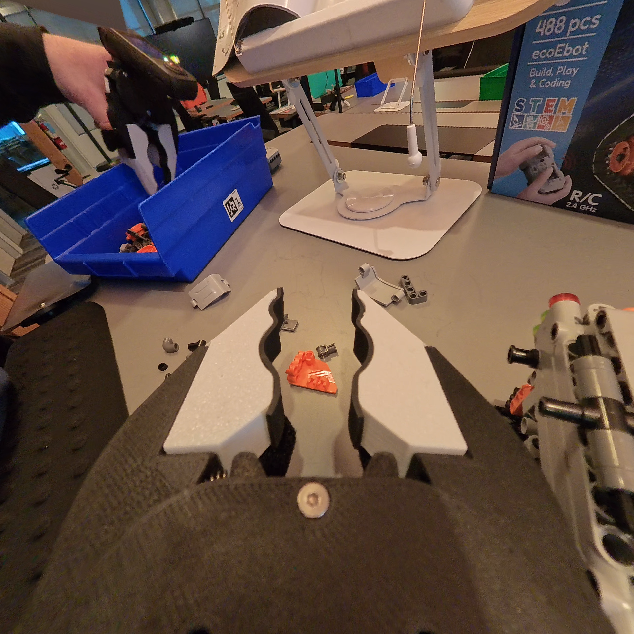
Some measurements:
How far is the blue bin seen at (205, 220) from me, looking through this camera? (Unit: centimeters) Somewhere near 34 cm.
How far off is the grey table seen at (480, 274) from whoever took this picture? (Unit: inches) I'd estimate 9 in.
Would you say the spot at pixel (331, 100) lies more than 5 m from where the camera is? no
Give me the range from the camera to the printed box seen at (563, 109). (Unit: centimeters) Maybe 22 cm.
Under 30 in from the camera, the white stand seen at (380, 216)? yes
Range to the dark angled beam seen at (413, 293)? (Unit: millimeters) Estimated at 226 mm.
